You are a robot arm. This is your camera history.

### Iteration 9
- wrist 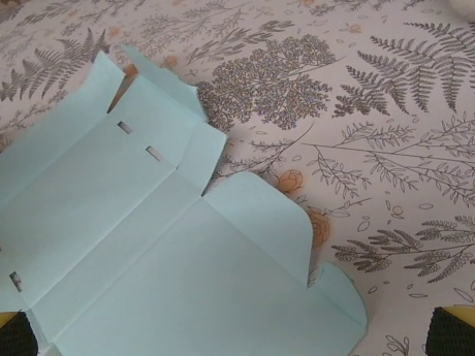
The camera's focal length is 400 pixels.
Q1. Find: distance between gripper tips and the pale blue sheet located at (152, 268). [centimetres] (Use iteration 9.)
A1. 19.8 centimetres.


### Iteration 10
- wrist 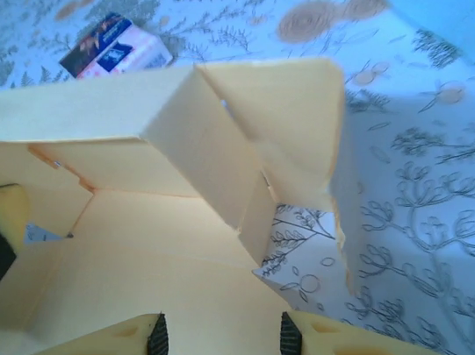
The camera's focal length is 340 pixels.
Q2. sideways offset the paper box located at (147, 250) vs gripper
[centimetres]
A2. Left: 4.6 centimetres.

